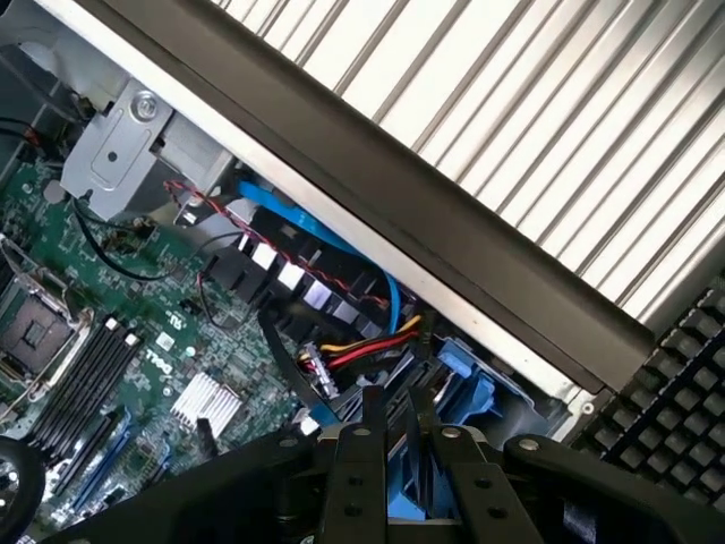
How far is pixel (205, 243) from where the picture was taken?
34.7 cm.
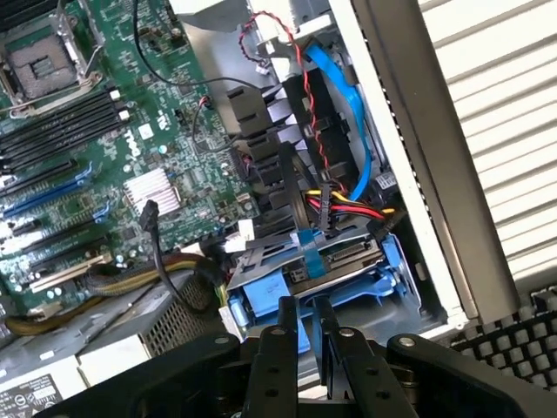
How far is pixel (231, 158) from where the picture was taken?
34.4 cm.
